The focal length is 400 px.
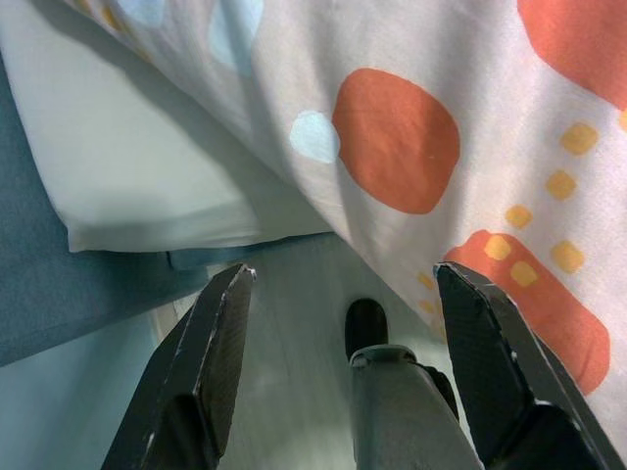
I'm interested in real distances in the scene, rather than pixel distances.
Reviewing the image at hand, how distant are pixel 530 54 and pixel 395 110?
0.05 m

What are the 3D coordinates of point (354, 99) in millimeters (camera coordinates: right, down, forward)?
(16, -56, 171)

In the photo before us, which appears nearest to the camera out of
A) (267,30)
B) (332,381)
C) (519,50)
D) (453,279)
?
(453,279)

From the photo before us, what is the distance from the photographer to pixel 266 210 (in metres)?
0.35

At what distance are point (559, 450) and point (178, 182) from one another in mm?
333

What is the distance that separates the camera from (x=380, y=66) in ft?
0.52

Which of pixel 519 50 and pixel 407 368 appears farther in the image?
pixel 407 368

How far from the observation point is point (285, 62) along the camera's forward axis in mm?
182

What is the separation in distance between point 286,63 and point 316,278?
0.57 m

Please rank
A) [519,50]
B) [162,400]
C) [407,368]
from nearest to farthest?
[162,400] → [519,50] → [407,368]

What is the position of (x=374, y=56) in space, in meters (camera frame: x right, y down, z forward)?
(0.023, -0.069, 0.159)

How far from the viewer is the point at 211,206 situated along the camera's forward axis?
1.152 feet

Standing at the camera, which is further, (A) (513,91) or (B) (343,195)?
(B) (343,195)

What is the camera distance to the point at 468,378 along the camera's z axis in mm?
92

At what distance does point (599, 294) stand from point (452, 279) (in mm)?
66

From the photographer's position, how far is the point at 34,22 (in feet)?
1.14

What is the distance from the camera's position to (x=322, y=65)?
17.4cm

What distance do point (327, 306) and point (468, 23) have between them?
62.6cm

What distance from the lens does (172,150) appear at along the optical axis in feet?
1.12

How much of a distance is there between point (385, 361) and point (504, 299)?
0.30 m

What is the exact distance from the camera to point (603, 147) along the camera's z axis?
13.0 centimetres

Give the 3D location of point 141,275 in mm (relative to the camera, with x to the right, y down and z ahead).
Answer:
(-223, 57, 512)

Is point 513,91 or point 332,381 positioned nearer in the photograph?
point 513,91
